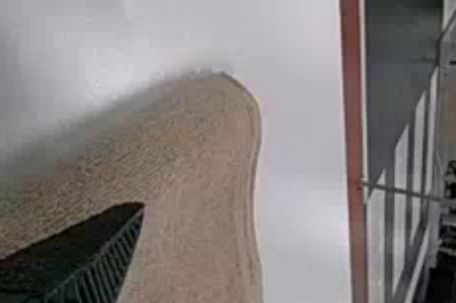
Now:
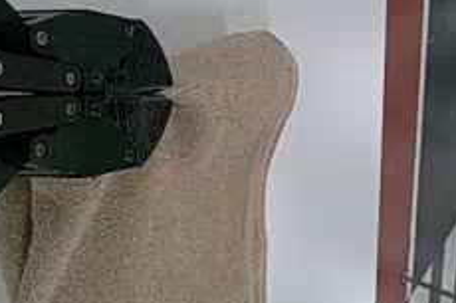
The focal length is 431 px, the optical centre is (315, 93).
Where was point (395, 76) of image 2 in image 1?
out of view
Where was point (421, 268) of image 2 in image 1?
[375, 174]
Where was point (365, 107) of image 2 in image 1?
out of view
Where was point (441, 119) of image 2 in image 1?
[382, 30]
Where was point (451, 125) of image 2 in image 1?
[392, 36]
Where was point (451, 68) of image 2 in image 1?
out of view
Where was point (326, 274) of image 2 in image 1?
[293, 112]
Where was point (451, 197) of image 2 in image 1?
[397, 106]
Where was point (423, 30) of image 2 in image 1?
out of view
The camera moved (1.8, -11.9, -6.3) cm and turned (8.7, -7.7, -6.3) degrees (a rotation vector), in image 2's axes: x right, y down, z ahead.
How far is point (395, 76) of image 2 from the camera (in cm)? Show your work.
In image 1: out of view, so can't triangulate
Depth by eye ≈ 283.2 cm
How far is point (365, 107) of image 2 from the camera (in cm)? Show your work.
In image 1: out of view, so can't triangulate
Depth by eye ≈ 49.3 cm
